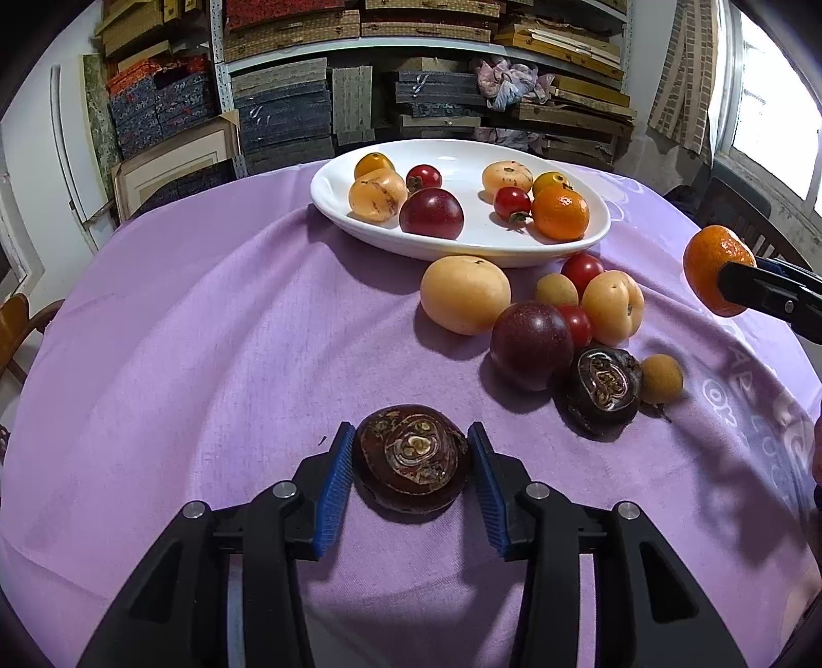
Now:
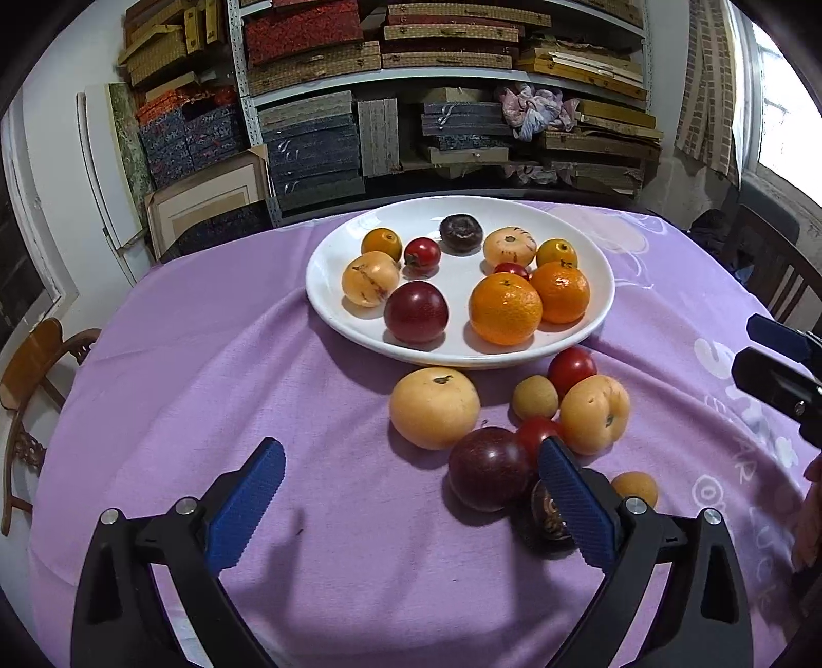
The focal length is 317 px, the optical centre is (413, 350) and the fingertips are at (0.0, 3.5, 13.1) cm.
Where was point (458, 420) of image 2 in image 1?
[498, 295]
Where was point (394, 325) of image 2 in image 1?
[412, 226]
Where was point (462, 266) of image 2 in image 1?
[462, 194]
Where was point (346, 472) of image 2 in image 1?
[371, 368]
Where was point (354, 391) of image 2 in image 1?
[369, 295]
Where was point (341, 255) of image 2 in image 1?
[342, 178]
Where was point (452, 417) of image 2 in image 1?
[494, 291]
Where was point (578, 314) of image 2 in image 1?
[580, 232]
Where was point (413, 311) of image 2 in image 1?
[432, 211]
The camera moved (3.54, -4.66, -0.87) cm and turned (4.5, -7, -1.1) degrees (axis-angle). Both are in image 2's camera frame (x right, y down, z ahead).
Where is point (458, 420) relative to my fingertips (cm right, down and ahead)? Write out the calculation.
Same point in image 1: (498, 295)
Lens distortion: small
With the camera's turn undone = (498, 295) rotated by (-4.5, 7, 1.1) degrees = (541, 321)
Disparity in y = 321 - 420 = -99 px
Pixels from centre = 321 - 350 = -29 px
Depth = (focal length * move down - pixels from centre * move ahead) / disparity = (317 * (-4.66) - (-29) * (-0.87)) / (-99) = (-1477.22 - 25.23) / (-99) = -1502.45 / (-99) = 15.2 cm
Right of the camera = (x - centre x) * depth / focal length = (458 - 413) * 15.2 / 317 = 2.2 cm
Down from the camera = (y - centre y) * depth / focal length = (420 - 350) * 15.2 / 317 = 3.4 cm
From the fingertips = (right, down, depth) - fingertips = (2.2, 3.4, 15.2) - (0.0, 3.5, 13.1) = (2.2, -0.1, 2.1) cm
Would closing now pinch that exact spot? no
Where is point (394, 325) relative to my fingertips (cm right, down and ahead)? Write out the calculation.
Same point in image 1: (412, 226)
Lens distortion: too large to triangulate
Depth ~ 19.4 cm
Right of the camera = (x - centre x) * depth / focal length = (394 - 413) * 19.4 / 317 = -1.2 cm
Down from the camera = (y - centre y) * depth / focal length = (325 - 350) * 19.4 / 317 = -1.5 cm
From the fingertips = (right, down, depth) - fingertips = (-1.2, -1.5, 19.4) - (0.0, 3.5, 13.1) = (-1.2, -5.0, 6.3) cm
Would closing now pinch that exact spot? no
